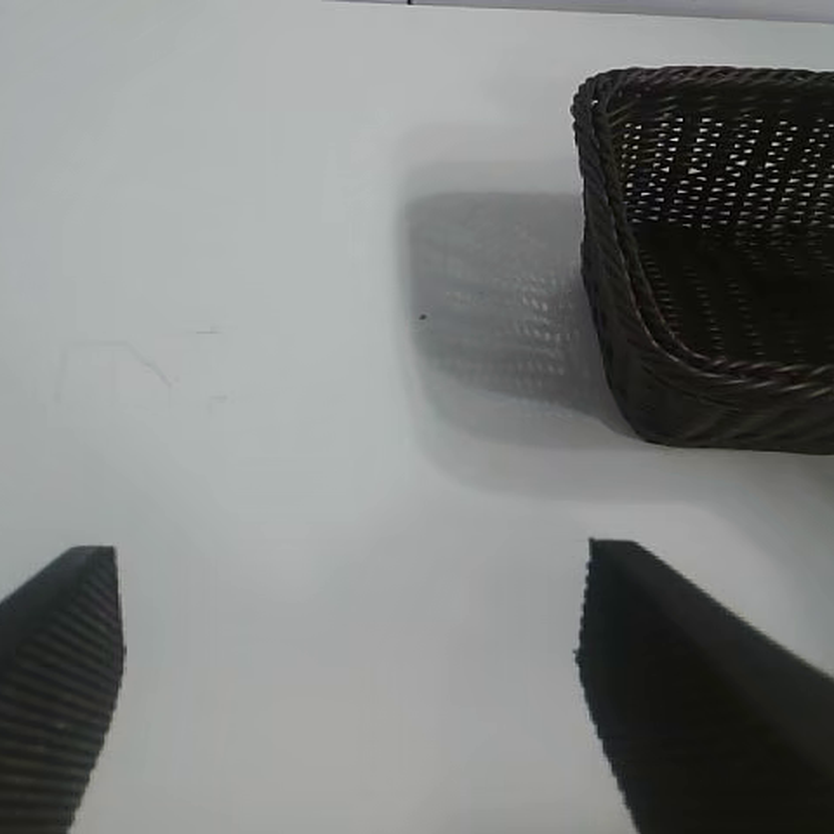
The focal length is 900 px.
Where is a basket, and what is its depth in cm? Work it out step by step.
Position in the image: (734, 181)
Opposite edges: (739, 70), (739, 447)
Apparent size = 447 - 70 = 377 px
True size: about 18.6 cm
Depth = focal length * true size / apparent size = 900 * 18.6 / 377 = 44.4 cm
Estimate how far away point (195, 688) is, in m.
0.35
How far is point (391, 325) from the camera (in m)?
0.47
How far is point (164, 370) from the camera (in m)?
0.44
